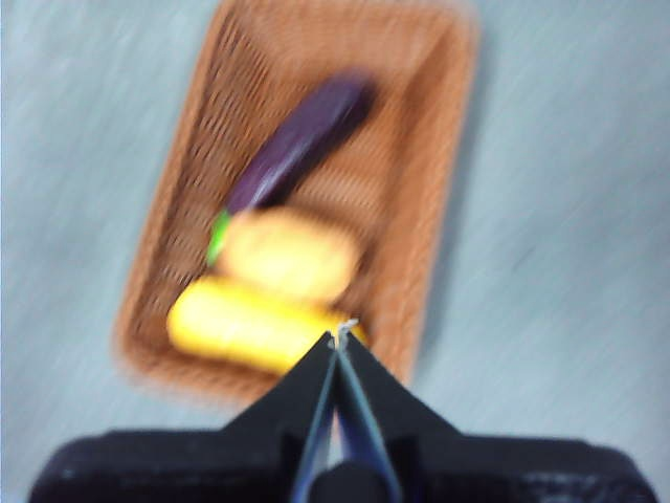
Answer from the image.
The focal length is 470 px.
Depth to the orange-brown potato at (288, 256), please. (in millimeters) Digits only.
299
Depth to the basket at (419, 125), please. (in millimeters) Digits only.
370
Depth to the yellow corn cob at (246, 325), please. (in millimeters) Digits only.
309
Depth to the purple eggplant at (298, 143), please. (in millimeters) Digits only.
339
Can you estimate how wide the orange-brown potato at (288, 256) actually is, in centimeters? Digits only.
5.4
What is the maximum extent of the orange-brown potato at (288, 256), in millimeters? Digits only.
90
